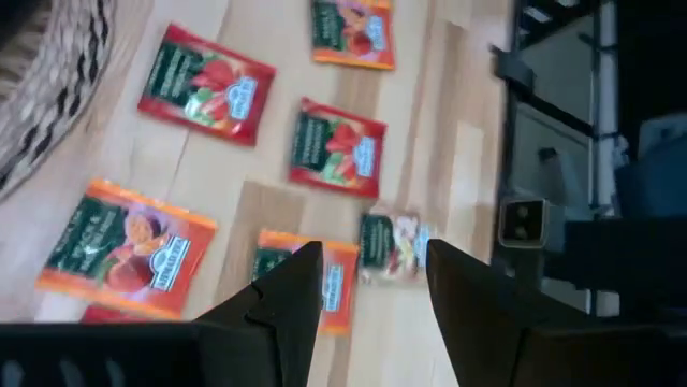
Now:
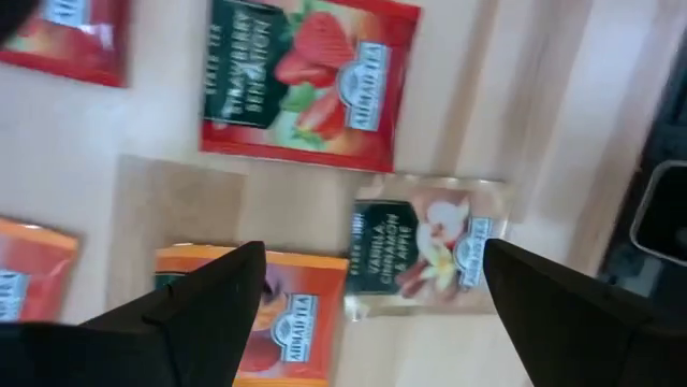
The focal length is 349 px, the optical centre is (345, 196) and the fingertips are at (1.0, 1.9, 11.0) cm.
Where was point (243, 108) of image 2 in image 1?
[309, 161]
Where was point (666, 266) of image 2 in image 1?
[516, 250]
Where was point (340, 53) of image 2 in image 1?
[353, 140]
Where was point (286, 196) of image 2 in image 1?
[326, 208]
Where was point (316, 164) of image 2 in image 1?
[342, 192]
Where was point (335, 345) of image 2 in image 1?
[352, 302]
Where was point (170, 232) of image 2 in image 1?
[265, 224]
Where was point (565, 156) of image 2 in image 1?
[459, 196]
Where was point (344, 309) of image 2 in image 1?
[357, 277]
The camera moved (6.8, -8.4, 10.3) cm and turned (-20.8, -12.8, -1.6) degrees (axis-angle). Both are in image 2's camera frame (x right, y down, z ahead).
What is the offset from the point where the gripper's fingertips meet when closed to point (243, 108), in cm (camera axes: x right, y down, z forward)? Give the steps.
Same point in image 1: (309, 161)
Lens distortion: small
Corrected for the turn = (309, 161) rotated by (20.8, 12.8, 1.6) degrees = (392, 21)
Parallax in x = 392 - 243 = 149 px
Pixels from centre = 392 - 345 = 47 px
Depth = (focal length × move right - pixels from centre × move ahead) / parallax = (349 × 6.8 - 47 × 10.3) / 149 = (2373.2 - 484.1) / 149 = 1889.1 / 149 = 12.7 cm
Right of the camera = (x - centre x) × depth / focal length = (243 - 345) × 12.7 / 349 = -3.7 cm
Down from the camera = (y - centre y) × depth / focal length = (108 - 196) × 12.7 / 349 = -3.2 cm
Offset = (right, down, depth) - fingertips = (-3.7, -3.2, 12.7) - (1.0, 1.9, 11.0) = (-4.7, -5.1, 1.7) cm
Would the fingertips close on that exact spot? no
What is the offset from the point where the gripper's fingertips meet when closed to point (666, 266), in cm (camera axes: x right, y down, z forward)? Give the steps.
Same point in image 1: (516, 250)
Lens distortion: small
Corrected for the turn = (516, 250) rotated by (20.8, 12.8, 1.6) degrees = (629, 127)
Parallax in y = 127 - 266 = -139 px
Pixels from centre = 127 - 196 = -69 px
Depth = (focal length × move down - pixels from centre × move ahead) / parallax = (349 × (-8.4) - (-69) × 10.3) / (-139) = (-2931.6 - (-710.7)) / (-139) = -2220.9 / (-139) = 16.0 cm
Right of the camera ≈ 14.9 cm
Down from the camera ≈ 3.2 cm
Offset = (right, down, depth) - fingertips = (14.9, 3.2, 16.0) - (1.0, 1.9, 11.0) = (13.9, 1.3, 5.0) cm
Would the fingertips close on that exact spot? no
